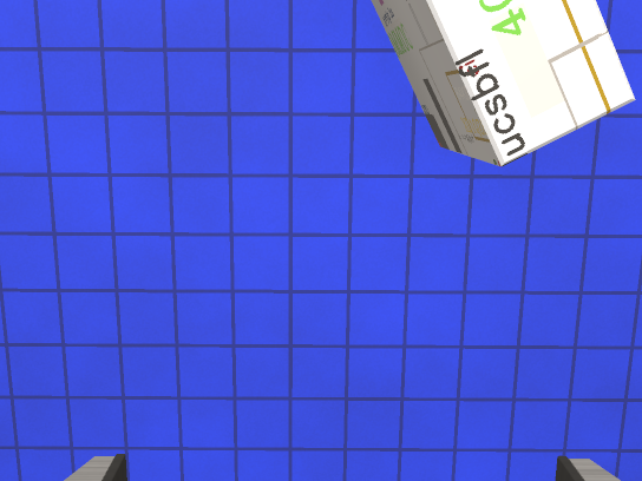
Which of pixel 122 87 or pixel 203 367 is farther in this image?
pixel 203 367

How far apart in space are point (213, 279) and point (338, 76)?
0.251ft

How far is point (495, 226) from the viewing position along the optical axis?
210 mm

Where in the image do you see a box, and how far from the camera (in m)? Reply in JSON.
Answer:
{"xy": [499, 51], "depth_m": 0.135}

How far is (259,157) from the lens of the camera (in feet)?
0.67

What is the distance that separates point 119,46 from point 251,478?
15.1 centimetres

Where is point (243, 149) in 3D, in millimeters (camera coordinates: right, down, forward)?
(-24, -29, 202)

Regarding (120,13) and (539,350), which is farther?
(539,350)

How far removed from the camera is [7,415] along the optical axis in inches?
8.63

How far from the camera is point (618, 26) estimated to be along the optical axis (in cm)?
19.8

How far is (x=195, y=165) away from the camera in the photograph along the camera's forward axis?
203 mm

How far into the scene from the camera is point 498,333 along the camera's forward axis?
218mm

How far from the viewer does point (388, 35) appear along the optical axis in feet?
0.64

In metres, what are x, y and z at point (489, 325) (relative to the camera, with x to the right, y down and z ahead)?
(0.056, 0.029, 0.217)

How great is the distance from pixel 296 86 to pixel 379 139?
0.03 m

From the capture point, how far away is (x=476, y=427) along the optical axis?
225 millimetres
